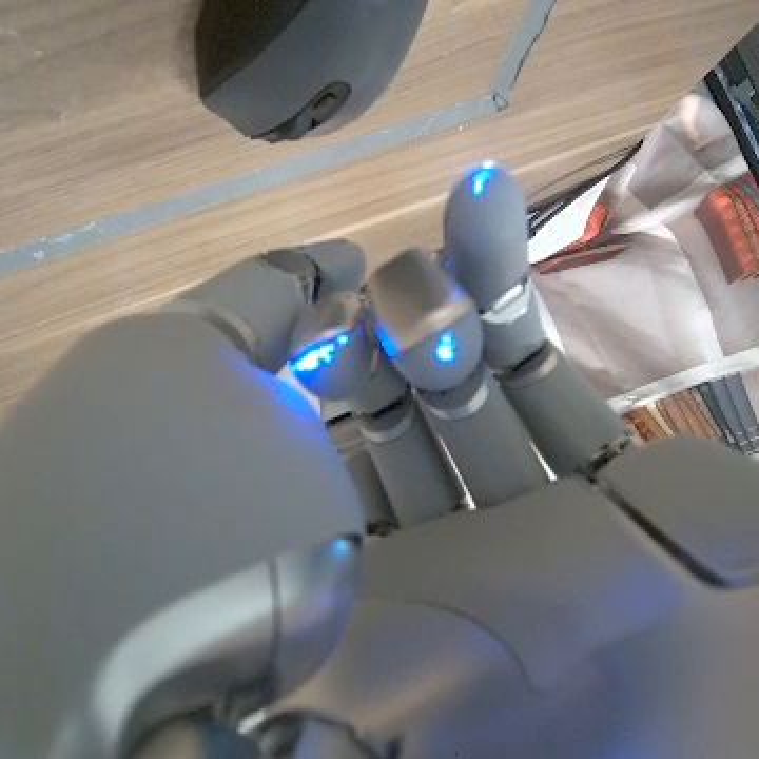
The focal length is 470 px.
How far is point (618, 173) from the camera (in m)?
0.501
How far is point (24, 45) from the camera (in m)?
0.149
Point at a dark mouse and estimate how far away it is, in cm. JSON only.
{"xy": [300, 55], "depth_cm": 15.3}
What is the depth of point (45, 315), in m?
0.306
